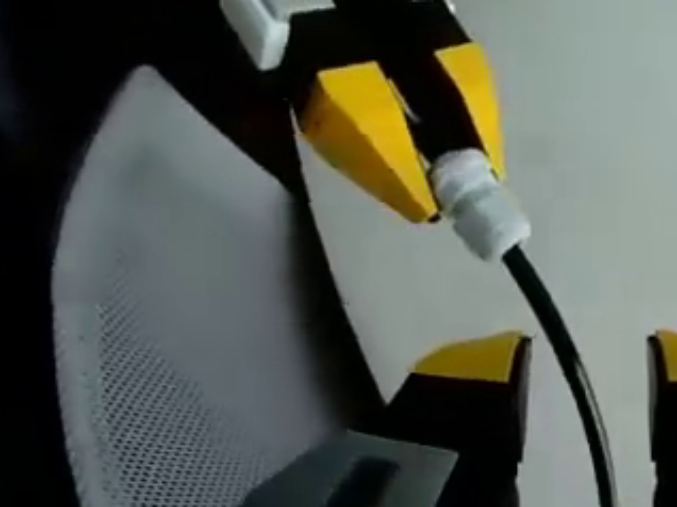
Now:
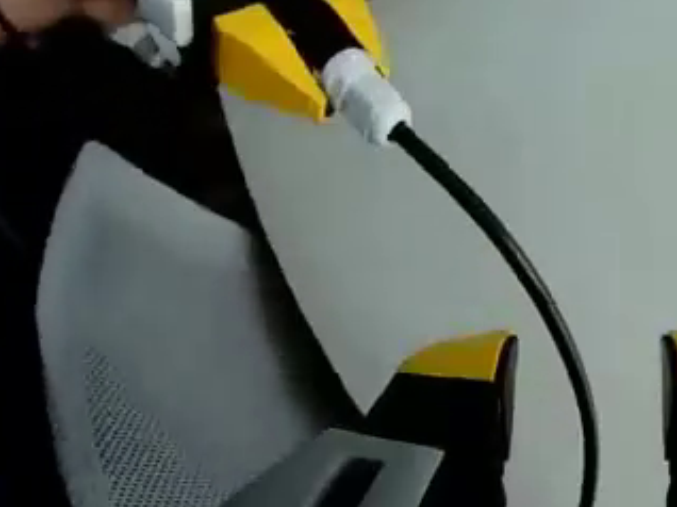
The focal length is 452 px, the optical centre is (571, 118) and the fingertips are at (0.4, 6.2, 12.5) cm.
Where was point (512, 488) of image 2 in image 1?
[522, 490]
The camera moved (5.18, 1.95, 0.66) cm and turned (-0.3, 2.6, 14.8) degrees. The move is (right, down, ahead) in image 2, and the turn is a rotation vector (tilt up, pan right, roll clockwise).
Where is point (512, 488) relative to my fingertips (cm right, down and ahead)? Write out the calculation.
In image 1: (522, 490)
Lens distortion: too large to triangulate
Depth: about 18.3 cm
Right of the camera: about -3.3 cm
Down from the camera: about 20.2 cm
Offset = (right, down, depth) - fingertips = (-3.3, 20.2, 18.3) - (0.4, 6.2, 12.5) = (-3.7, 14.0, 5.8) cm
Is that point where the fingertips would close? no
